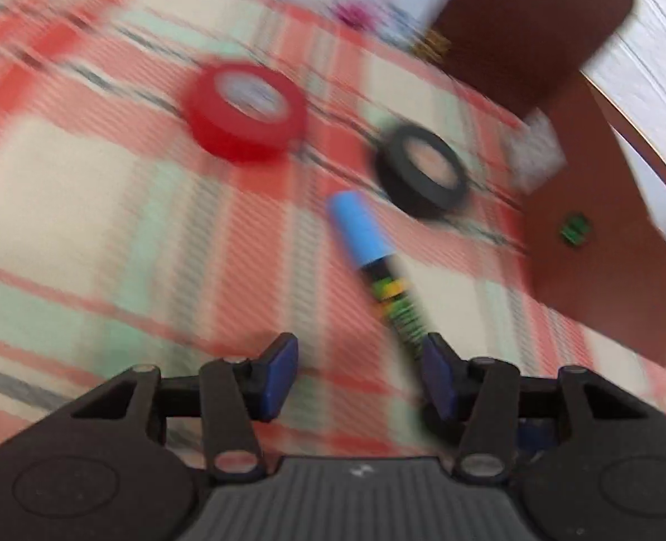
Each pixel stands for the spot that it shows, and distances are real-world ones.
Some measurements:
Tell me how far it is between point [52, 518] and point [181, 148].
The distance separating point [52, 518] and point [181, 148] is roughly 180 millimeters.
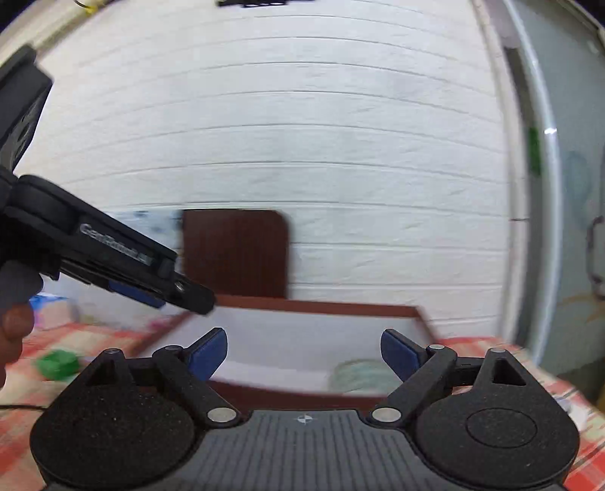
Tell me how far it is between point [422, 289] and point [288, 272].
The distance separating point [422, 289] and point [288, 272] is roughly 250 millimeters.
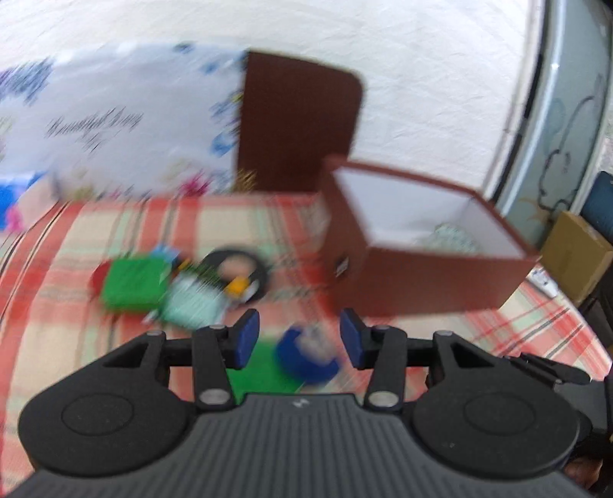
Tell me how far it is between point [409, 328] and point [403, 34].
The distance separating point [409, 328] and point [403, 34] is roughly 508 millimeters.
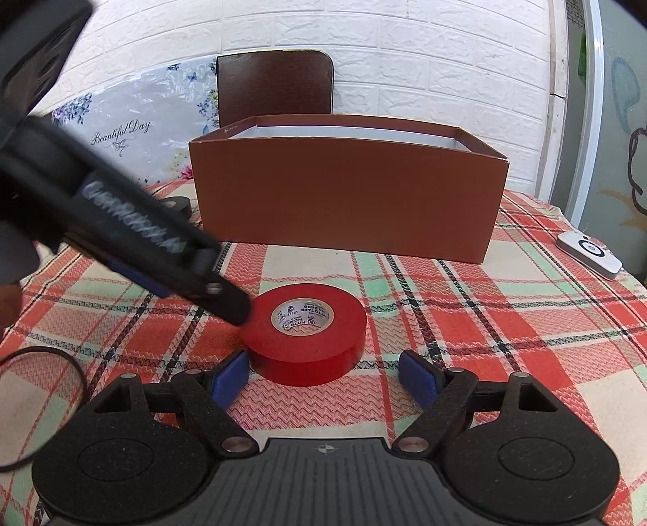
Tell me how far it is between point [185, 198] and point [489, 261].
The distance separating point [185, 198] and point [489, 261] is roughly 389 millimeters.
